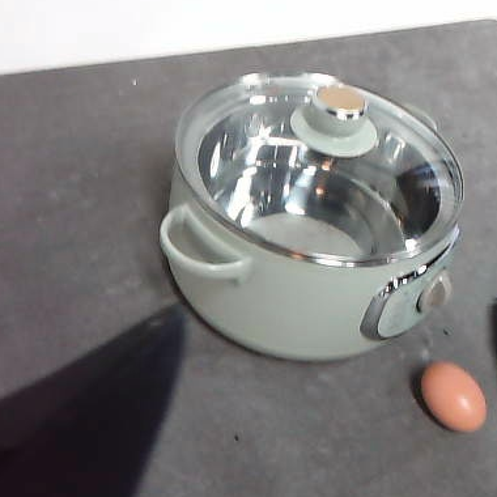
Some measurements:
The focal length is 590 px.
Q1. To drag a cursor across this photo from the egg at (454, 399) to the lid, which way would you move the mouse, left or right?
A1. left

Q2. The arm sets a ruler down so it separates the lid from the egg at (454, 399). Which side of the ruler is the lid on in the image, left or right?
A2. left

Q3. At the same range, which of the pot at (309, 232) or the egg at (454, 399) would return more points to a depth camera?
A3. the pot

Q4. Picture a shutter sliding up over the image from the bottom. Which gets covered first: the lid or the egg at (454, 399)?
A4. the egg

